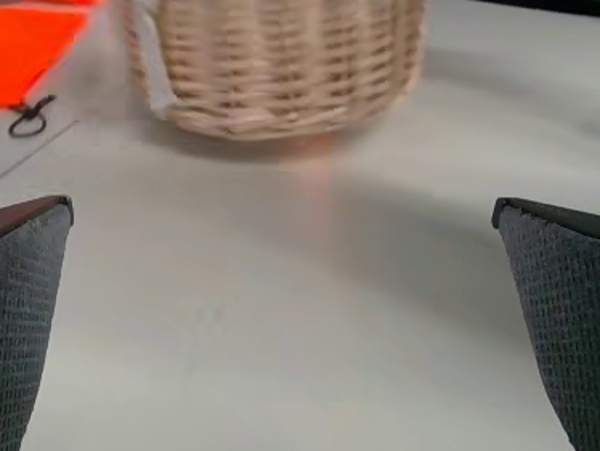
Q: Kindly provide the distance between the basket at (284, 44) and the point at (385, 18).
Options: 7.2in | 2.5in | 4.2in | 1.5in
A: 2.5in
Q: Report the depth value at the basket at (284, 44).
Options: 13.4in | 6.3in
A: 13.4in
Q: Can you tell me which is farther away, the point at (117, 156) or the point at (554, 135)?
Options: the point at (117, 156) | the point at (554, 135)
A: the point at (554, 135)
